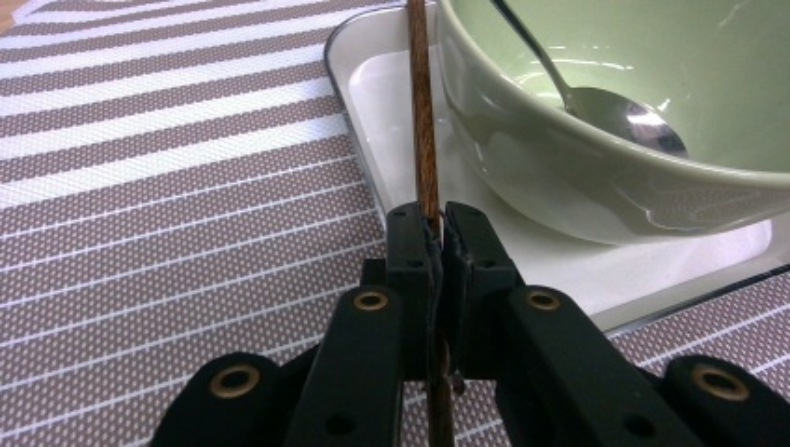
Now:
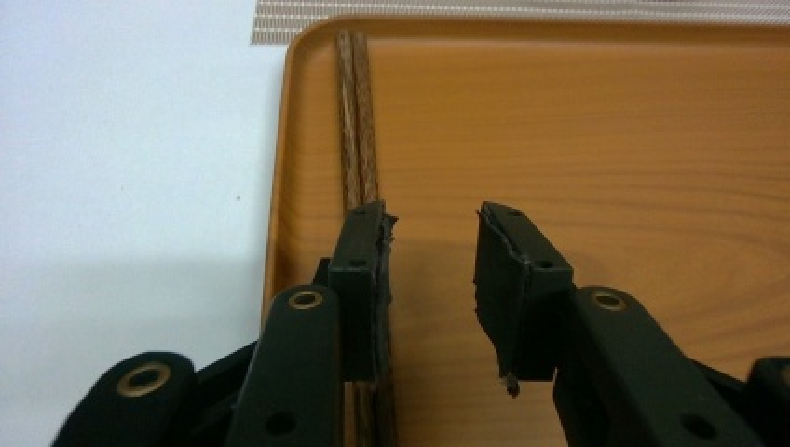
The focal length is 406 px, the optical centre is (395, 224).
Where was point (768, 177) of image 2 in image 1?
out of view
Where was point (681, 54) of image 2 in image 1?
out of view
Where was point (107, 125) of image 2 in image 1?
out of view
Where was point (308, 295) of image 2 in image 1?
on the gripper
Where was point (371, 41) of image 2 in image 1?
out of view
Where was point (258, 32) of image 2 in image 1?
out of view
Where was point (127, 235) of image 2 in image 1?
out of view
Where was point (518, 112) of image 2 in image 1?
out of view
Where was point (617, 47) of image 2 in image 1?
out of view
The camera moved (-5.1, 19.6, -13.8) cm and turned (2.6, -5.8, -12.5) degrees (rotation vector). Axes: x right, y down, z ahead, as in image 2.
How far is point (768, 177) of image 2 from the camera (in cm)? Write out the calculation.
In image 1: out of view, so can't triangulate
Estimated depth ≈ 17.9 cm
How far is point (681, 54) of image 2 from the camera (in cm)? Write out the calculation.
In image 1: out of view, so can't triangulate
Estimated depth ≈ 22.4 cm
